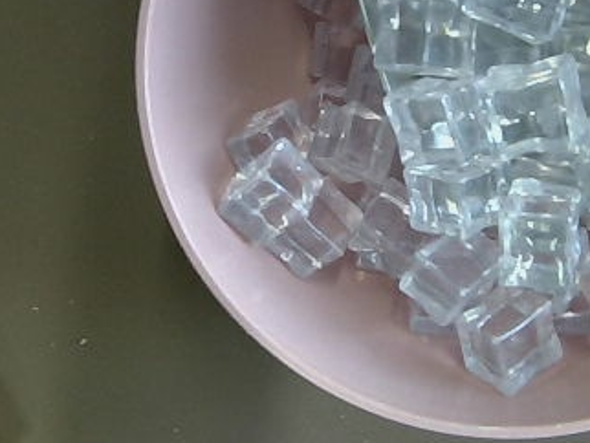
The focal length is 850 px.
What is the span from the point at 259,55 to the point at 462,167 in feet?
0.298

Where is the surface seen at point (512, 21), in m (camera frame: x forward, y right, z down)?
(0.230, 0.060, -0.056)

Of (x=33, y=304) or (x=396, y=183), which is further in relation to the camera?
(x=33, y=304)

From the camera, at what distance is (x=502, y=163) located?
23.9 centimetres

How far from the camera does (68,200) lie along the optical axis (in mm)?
346

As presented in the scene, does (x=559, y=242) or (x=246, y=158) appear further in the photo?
(x=246, y=158)

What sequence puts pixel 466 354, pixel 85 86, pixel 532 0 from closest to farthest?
pixel 532 0, pixel 466 354, pixel 85 86

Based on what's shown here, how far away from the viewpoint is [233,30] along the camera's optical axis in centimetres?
27.7

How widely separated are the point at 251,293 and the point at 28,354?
5.74 inches

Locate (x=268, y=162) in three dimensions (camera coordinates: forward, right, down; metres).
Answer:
(0.262, -0.008, -0.018)

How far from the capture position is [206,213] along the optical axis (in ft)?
0.848

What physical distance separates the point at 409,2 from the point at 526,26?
33mm

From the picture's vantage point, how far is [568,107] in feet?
0.748

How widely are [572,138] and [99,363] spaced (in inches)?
8.54

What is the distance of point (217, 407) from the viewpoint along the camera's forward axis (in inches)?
13.99

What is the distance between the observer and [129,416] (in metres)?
0.360

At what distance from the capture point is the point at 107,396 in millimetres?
360

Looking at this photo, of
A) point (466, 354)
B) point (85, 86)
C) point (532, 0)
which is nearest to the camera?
point (532, 0)

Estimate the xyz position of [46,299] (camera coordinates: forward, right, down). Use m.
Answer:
(0.355, -0.102, 0.032)

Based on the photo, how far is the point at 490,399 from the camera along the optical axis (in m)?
0.257

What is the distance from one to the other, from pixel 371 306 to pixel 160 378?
10.9 centimetres
